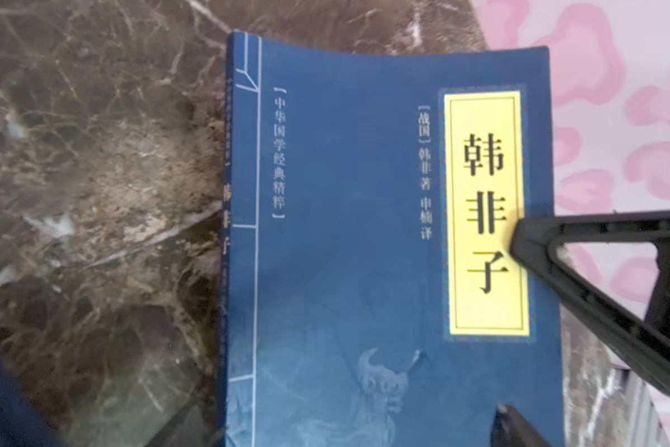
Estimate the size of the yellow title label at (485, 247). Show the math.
True size ≈ 9.1 cm
Opposite edges: (480, 92), (489, 334)
Size in pixels = √((489 − 480)² + (334 − 92)²) = 242 px
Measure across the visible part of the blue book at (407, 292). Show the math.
True size ≈ 12.7 cm
Opposite edges: (220, 289), (554, 296)
Size in pixels = √((554 − 220)² + (296 − 289)²) = 334 px
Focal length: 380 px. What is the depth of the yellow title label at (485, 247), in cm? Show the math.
Distance = focal length × true size ÷ size in pixels = 380 × 9.1 ÷ 242 = 14.3 cm
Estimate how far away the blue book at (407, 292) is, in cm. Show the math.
Distance = focal length × true size ÷ size in pixels = 380 × 12.7 ÷ 334 = 14.4 cm
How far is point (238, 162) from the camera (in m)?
0.14
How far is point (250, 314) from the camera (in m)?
0.13
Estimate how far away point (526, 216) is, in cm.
15.0
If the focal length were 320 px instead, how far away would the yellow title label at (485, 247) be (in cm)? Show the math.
Distance = focal length × true size ÷ size in pixels = 320 × 9.1 ÷ 242 = 12.0 cm
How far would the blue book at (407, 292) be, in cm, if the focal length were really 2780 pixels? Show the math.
Distance = focal length × true size ÷ size in pixels = 2780 × 12.7 ÷ 334 = 105.7 cm
